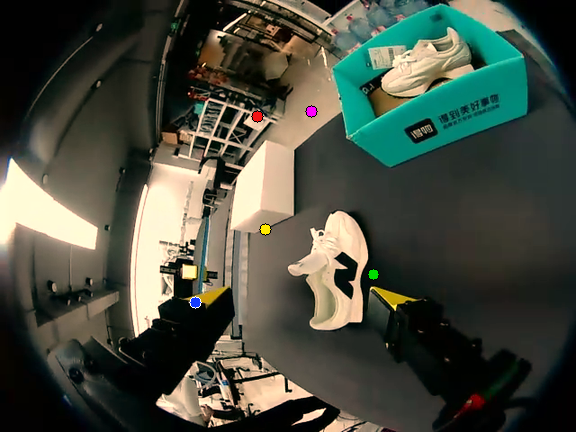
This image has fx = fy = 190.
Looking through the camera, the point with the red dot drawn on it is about 304.4 cm away.
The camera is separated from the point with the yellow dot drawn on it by 90.6 cm.
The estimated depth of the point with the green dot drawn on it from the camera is 40.3 cm.
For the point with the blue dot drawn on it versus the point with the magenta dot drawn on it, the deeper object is the point with the magenta dot drawn on it.
